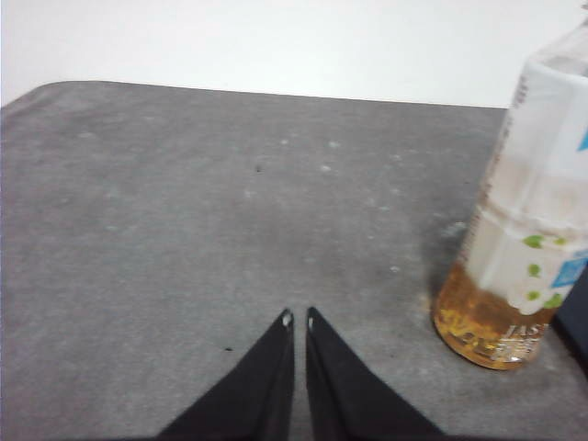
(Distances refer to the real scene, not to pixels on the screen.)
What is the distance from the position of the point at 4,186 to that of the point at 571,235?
451 mm

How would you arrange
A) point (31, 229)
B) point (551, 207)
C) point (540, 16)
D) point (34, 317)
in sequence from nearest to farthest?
point (551, 207) < point (34, 317) < point (31, 229) < point (540, 16)

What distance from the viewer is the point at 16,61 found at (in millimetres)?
648

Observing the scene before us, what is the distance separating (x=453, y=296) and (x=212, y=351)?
0.485 ft

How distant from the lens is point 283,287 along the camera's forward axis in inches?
11.98

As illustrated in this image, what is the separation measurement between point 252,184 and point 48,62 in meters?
0.459

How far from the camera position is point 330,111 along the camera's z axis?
0.640 metres

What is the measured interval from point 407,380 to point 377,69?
0.543 meters

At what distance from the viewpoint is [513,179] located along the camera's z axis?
0.650ft

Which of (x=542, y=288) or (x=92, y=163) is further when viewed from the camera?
(x=92, y=163)

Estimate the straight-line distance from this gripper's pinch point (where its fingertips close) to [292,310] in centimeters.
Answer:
16.5

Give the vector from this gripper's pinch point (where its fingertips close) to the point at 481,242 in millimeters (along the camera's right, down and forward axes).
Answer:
(95, -19, 98)

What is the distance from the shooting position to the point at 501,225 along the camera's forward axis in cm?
20.9

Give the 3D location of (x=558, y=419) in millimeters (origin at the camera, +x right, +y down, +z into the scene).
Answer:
(142, 110, 231)

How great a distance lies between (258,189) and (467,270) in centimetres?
23.8

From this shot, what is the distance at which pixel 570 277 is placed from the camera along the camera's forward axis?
0.708ft

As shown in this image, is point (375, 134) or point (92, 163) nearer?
point (92, 163)

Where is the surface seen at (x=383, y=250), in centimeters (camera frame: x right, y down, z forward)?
(6.9, 2.5, 35.1)

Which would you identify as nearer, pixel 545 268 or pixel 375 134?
pixel 545 268

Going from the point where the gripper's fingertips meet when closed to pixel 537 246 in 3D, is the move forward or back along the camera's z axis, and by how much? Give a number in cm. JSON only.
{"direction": "forward", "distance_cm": 8.1}

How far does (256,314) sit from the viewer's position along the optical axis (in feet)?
0.917

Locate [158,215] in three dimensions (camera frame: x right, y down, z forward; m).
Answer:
(-0.126, -0.005, 0.369)

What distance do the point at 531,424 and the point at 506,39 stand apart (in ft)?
1.982

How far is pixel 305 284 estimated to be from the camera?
308 mm

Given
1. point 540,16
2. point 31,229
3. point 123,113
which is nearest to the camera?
point 31,229

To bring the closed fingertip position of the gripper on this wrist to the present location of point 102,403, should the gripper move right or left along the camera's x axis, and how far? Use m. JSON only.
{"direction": "left", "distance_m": 0.105}

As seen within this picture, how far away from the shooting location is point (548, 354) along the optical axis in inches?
10.65
